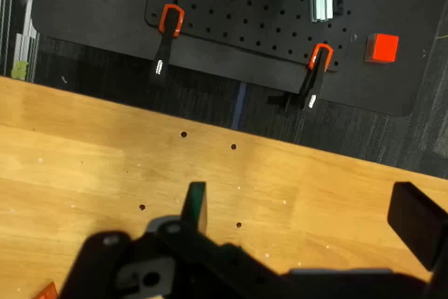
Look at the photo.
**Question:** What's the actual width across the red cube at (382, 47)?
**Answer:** Roughly 5.0 centimetres.

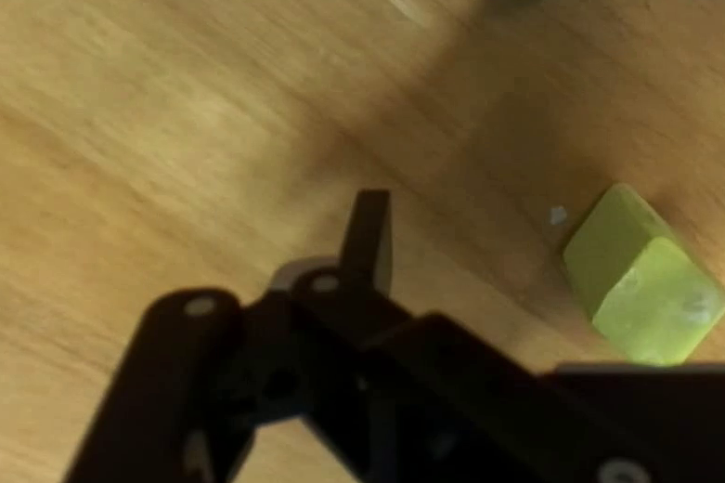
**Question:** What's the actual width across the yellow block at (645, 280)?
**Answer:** Roughly 2.8 centimetres.

